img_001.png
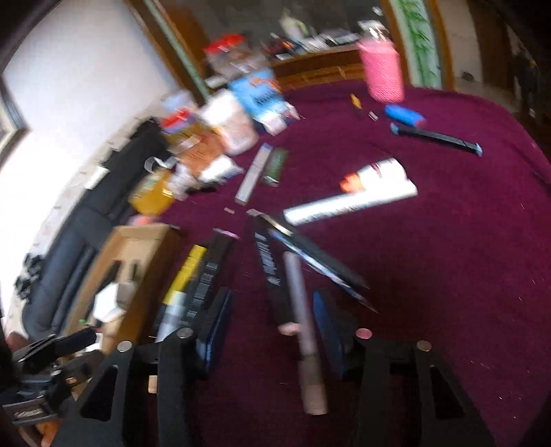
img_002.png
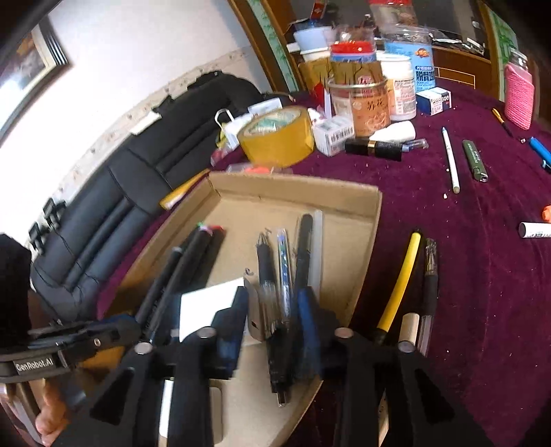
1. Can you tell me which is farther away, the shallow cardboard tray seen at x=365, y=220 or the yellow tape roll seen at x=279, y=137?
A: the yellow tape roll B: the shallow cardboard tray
A: the yellow tape roll
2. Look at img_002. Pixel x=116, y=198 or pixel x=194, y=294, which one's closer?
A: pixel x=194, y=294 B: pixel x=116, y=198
A: pixel x=194, y=294
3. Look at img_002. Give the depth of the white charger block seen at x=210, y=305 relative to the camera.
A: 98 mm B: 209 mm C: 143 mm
C: 143 mm
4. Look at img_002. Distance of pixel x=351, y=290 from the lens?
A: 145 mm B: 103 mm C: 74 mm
A: 145 mm
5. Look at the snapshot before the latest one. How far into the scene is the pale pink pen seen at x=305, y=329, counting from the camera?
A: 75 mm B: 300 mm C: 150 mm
C: 150 mm
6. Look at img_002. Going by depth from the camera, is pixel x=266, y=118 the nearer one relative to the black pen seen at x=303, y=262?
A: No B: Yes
A: No
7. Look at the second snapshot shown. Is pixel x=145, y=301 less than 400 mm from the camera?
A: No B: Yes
B: Yes
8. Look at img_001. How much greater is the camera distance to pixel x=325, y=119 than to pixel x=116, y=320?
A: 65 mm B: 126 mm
B: 126 mm
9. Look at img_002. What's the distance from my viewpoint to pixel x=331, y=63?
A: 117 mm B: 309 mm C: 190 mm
C: 190 mm
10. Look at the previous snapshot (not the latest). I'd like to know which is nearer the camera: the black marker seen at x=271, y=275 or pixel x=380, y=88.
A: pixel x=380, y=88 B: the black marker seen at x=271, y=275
B: the black marker seen at x=271, y=275
